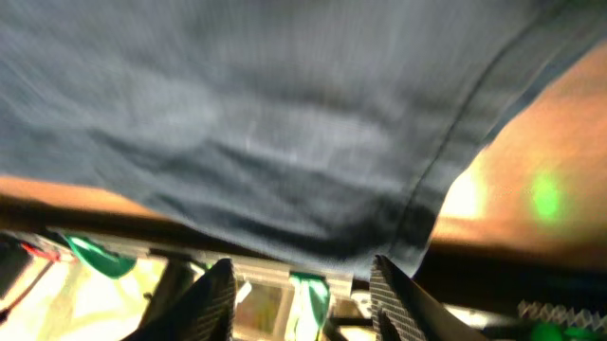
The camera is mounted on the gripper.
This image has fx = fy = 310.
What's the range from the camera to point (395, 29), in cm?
The camera is 6.8 cm from point (395, 29).
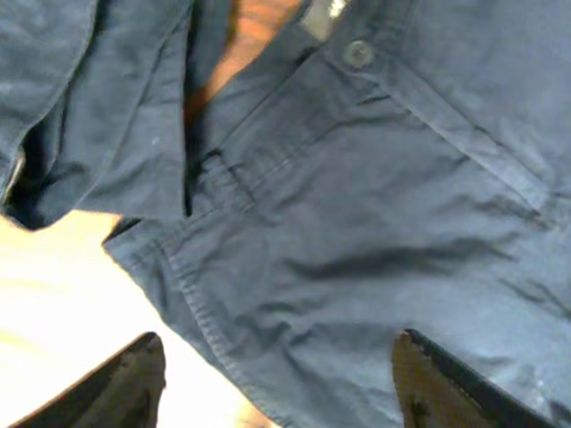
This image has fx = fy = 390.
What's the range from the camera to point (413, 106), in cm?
The camera is 24.5 cm from point (413, 106).
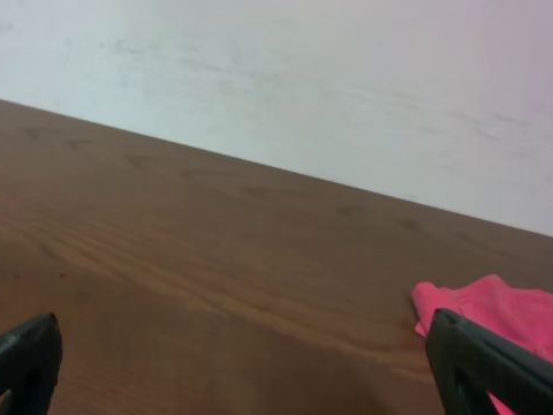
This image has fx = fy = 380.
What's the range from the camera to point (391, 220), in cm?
The camera is 53.8 cm from point (391, 220).
